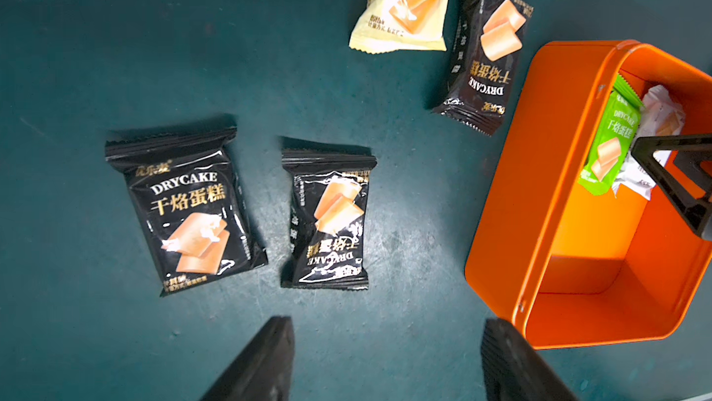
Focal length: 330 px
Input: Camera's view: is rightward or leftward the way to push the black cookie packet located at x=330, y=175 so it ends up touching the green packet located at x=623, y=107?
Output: rightward
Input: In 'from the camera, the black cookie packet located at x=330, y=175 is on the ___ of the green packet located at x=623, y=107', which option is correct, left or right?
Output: left
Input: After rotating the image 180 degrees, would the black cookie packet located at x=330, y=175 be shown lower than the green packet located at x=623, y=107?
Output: no
